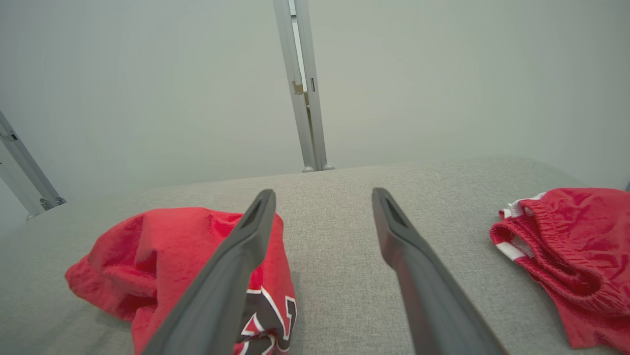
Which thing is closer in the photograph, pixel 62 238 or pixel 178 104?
pixel 62 238

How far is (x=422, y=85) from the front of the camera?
2.104 feet

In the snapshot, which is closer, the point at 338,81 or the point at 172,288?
the point at 172,288

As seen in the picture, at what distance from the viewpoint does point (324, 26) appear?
0.596 m

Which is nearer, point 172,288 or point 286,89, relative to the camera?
point 172,288

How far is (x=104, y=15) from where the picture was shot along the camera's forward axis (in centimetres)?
60.3

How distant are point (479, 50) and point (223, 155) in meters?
0.767

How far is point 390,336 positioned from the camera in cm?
19.1

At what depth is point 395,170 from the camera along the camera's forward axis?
428mm

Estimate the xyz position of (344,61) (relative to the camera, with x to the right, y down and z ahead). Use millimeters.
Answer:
(80, -302, 630)

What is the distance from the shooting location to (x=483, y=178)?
37.2 centimetres

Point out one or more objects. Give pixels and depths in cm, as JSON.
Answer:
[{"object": "garment", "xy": [162, 256], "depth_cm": 15.7}]

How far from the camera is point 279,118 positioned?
71.2 cm

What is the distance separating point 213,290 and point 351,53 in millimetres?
667

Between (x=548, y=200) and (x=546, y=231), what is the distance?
0.040 m

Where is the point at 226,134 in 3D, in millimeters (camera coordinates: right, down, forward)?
(-269, -130, 745)

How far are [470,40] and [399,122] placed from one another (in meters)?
0.252

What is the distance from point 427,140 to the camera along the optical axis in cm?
71.2
